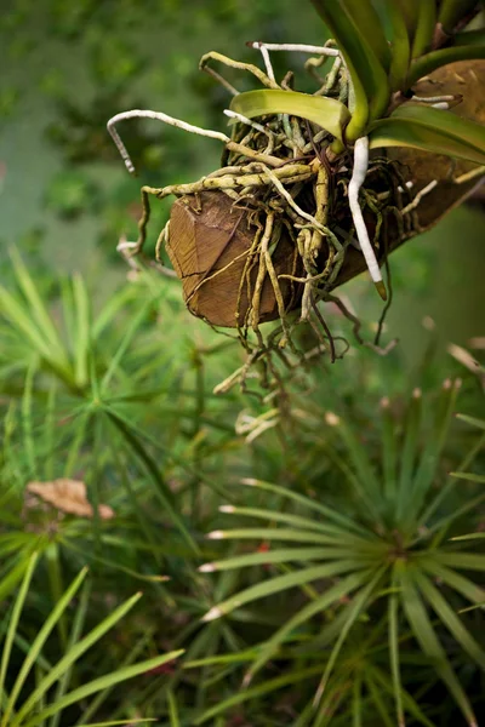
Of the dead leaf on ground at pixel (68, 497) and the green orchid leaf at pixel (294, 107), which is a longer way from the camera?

the dead leaf on ground

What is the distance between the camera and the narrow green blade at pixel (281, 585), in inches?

40.1in

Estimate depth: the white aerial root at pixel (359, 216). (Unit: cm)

77.0cm

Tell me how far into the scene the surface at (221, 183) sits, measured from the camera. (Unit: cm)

79.6cm

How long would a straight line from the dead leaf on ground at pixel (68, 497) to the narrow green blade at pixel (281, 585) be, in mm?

265mm

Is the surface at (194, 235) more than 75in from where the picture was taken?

no

